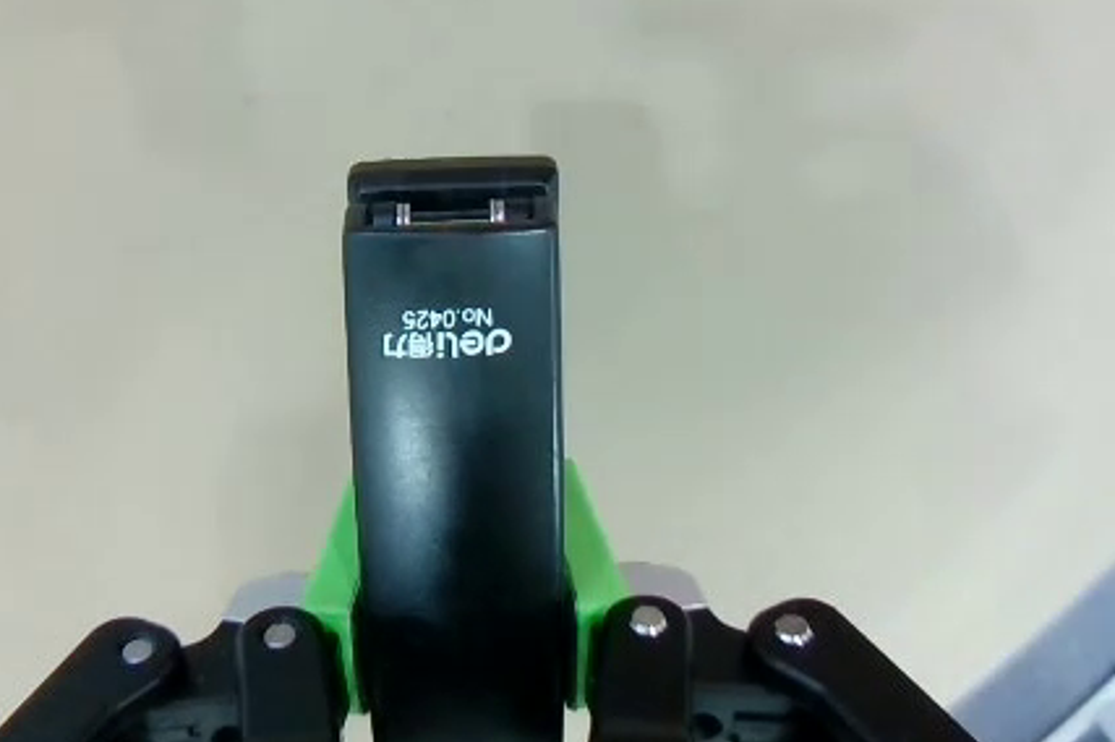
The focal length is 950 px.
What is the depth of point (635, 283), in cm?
29.6
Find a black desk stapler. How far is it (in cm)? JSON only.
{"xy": [453, 474], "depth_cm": 11.2}
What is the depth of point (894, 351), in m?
0.299
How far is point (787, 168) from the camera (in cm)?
28.2
